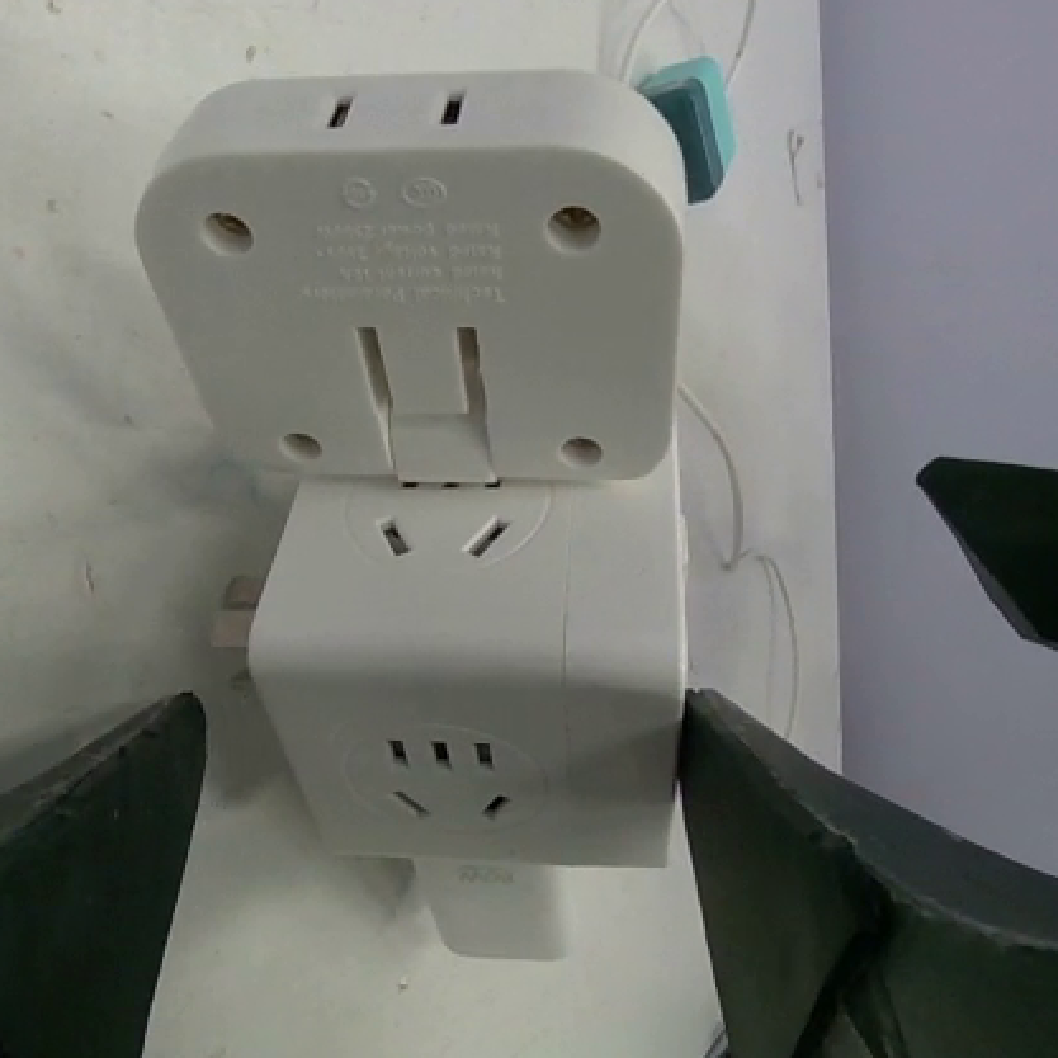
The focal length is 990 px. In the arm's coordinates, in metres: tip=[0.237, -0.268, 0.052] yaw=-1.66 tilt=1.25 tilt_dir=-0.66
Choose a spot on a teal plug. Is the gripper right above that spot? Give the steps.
Teal plug: at (686, 90)
Going straight down, the gripper lands at: (441, 711)
Gap right in the picture ~ 0.191 m
Gap up in the picture ~ 0.201 m
Picture right, in the arm's axes = (cos(yaw), sin(yaw)) = (cos(-1.66), sin(-1.66)) = (-0.089, -0.996)
Picture up, in the arm's axes = (-sin(yaw), cos(yaw)) = (0.996, -0.089)
Move = gap right * picture right + gap up * picture up = 0.191 * (-0.089, -0.996) + 0.201 * (0.996, -0.089) = (0.183, -0.208) m
New position = tip + move = (0.237, -0.268) + (0.183, -0.208) = (0.420, -0.476) m
Length of the move = sqrt(0.183**2 + (-0.208)**2) = 0.277 m
Lined up (within 0.02 m)? 0.277 >= 0.02, so no
